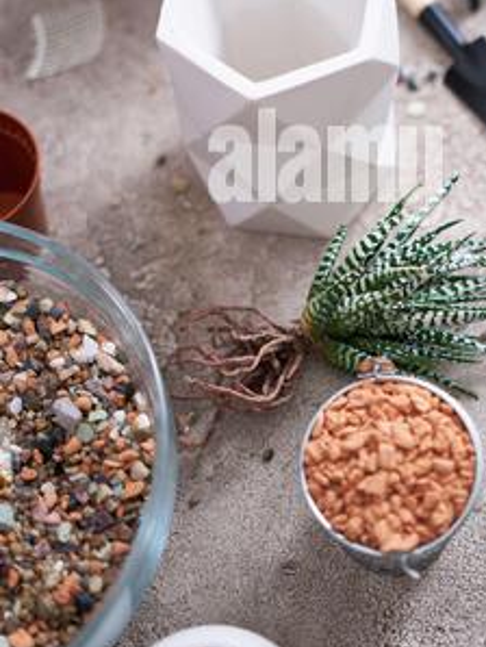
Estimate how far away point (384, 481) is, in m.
0.430
